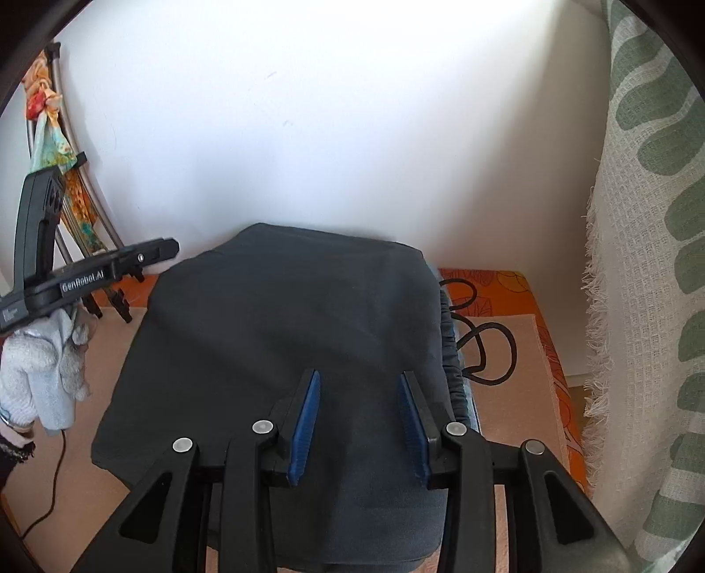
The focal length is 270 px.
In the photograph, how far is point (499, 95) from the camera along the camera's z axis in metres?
0.162

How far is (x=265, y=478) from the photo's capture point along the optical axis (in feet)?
0.208

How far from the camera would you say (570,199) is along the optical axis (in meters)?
0.221

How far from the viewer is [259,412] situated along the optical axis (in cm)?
12.9

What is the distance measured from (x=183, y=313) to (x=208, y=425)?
0.305 ft

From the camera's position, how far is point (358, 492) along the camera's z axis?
9.1 centimetres

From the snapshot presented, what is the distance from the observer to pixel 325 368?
13.7 cm

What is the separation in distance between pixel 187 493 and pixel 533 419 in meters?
0.231

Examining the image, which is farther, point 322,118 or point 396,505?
point 322,118

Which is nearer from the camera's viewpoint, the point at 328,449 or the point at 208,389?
the point at 328,449

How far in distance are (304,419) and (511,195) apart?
285 mm

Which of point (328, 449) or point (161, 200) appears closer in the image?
point (328, 449)

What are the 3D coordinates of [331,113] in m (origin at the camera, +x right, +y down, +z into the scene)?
(-0.021, -0.173, 0.199)

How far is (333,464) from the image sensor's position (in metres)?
0.100

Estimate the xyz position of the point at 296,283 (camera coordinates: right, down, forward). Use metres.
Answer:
(-0.041, -0.015, 0.186)

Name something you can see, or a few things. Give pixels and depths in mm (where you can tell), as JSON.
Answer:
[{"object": "black cord", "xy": [489, 335]}, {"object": "beige mat", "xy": [507, 397], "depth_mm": 189}, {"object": "dark folded pants", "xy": [287, 335], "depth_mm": 156}]

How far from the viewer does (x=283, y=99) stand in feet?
0.619

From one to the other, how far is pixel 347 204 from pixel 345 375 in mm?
195
